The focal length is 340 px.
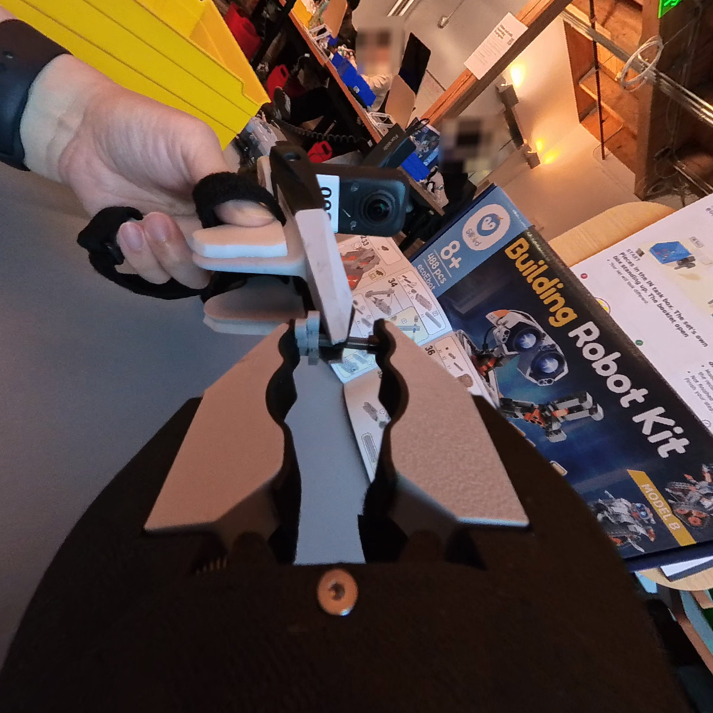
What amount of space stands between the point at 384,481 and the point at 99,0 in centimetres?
40.1

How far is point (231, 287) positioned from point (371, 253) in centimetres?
26.5

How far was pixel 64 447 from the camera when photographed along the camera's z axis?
16.0 cm

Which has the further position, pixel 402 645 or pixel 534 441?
pixel 534 441

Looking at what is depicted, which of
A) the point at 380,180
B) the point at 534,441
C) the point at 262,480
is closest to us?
the point at 262,480

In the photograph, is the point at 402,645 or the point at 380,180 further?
the point at 380,180

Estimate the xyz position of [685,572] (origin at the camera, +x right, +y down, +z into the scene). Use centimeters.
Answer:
(27.1, 17.8, 29.8)

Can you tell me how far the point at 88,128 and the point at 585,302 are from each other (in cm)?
33.5

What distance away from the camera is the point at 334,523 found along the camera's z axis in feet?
0.84

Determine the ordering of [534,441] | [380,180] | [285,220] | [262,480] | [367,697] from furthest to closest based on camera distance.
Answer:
[534,441], [380,180], [285,220], [262,480], [367,697]

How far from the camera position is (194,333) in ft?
0.84

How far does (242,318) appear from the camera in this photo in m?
0.15

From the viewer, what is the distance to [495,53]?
2.87m

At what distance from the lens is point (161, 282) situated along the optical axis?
19.1cm

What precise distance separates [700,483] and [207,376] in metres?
0.33

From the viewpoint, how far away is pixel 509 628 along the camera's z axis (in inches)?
1.88

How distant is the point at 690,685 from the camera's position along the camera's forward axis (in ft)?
4.08

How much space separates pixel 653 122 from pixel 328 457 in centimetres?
618.0

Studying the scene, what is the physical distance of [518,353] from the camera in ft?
0.99

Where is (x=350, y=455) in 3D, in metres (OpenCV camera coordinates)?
(-0.006, 0.089, 0.312)

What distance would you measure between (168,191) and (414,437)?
185 mm

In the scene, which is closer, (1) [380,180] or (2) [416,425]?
(2) [416,425]

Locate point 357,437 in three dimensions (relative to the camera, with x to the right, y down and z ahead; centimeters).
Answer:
(0.0, 7.5, 32.0)
